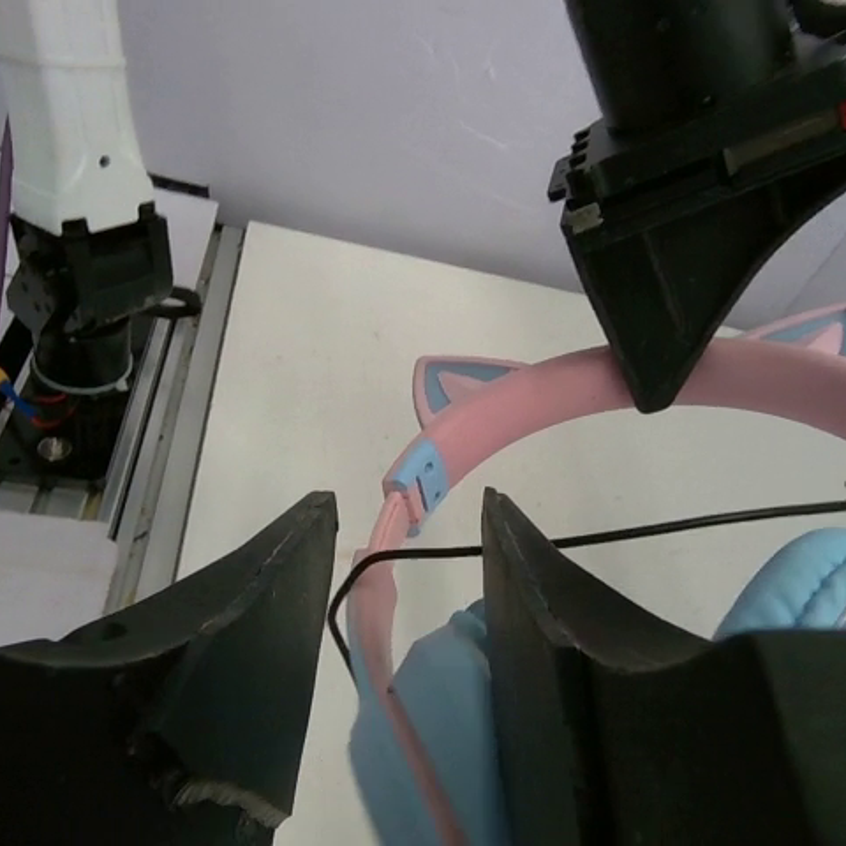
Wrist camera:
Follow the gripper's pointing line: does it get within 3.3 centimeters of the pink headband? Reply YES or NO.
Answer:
NO
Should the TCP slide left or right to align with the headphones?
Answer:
right
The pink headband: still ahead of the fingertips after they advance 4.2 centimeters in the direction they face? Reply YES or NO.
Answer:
YES
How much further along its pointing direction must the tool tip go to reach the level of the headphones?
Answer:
8.4 centimeters
